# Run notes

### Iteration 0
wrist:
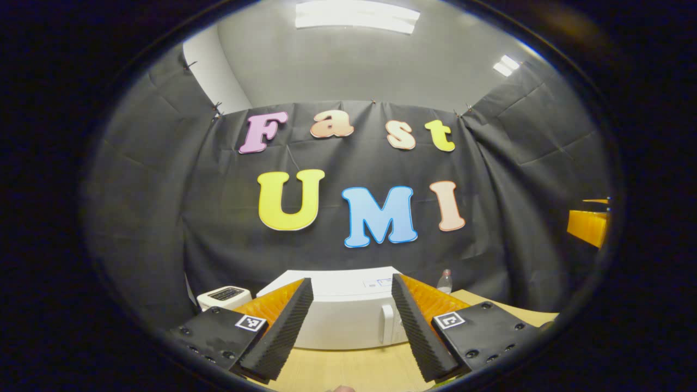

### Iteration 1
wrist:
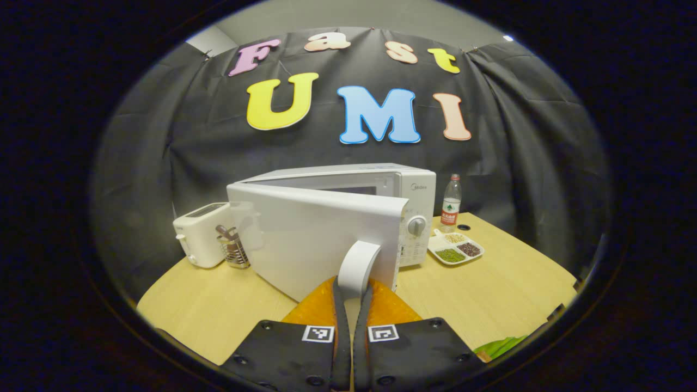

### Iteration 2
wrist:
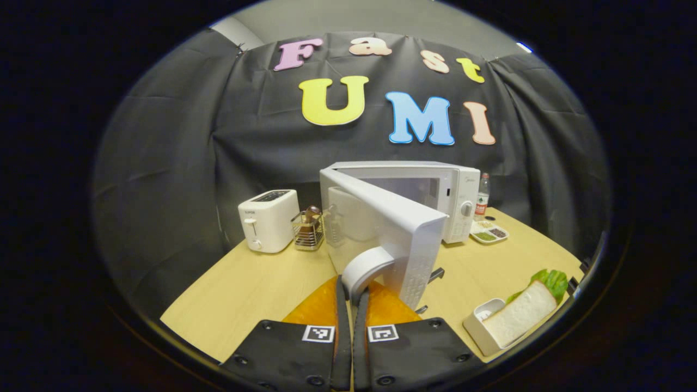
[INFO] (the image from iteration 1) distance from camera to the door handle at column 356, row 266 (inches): 4.7
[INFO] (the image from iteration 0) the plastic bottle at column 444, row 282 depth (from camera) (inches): 21.1
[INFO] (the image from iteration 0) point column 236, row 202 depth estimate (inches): 30.0
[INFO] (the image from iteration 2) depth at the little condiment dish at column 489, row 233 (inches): 19.2
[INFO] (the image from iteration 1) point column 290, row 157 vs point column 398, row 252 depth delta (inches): 21.4
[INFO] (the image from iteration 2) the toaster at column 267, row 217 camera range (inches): 18.0
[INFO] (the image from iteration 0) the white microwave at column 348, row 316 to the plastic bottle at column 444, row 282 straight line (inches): 16.8
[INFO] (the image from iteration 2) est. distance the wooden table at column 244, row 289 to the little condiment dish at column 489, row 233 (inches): 31.8
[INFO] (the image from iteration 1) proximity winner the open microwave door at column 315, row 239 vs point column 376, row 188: open microwave door at column 315, row 239
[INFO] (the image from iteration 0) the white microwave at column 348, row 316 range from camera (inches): 13.4
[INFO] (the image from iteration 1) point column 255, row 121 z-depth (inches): 24.0
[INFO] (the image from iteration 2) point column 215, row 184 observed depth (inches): 28.3
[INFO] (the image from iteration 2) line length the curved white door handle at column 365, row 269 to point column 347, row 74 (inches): 38.6
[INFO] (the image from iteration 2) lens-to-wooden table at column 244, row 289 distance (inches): 12.6
